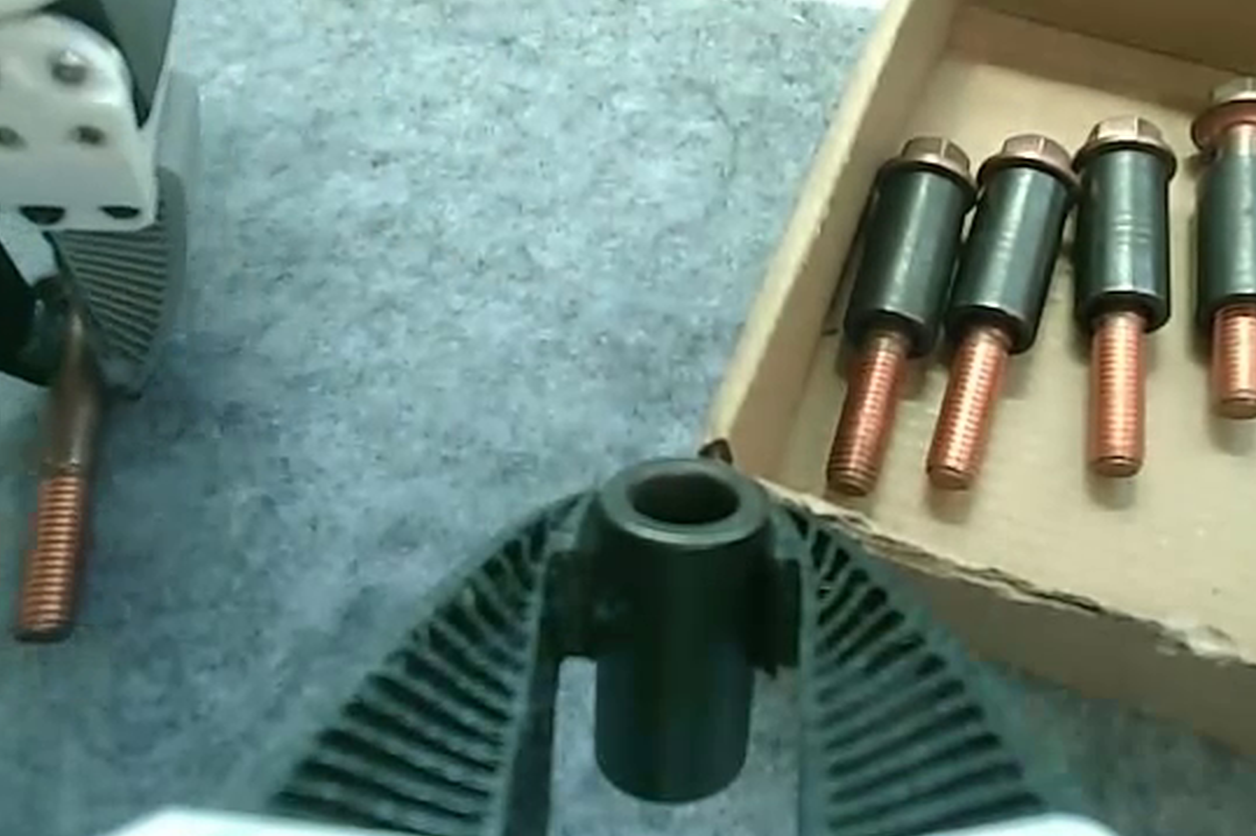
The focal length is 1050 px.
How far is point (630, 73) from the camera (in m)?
0.245
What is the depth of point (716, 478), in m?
0.122
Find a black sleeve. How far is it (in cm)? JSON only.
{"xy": [669, 627], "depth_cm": 11.3}
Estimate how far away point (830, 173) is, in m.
0.167
